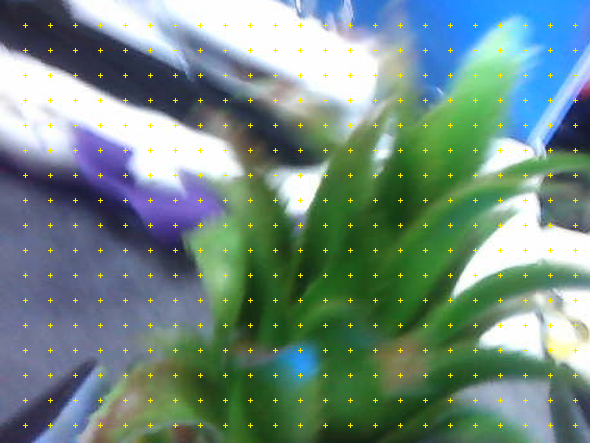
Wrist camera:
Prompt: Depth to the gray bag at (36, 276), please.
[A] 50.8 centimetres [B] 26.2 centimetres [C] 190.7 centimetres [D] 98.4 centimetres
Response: B

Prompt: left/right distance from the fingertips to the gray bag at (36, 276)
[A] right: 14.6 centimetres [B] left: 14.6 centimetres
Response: B

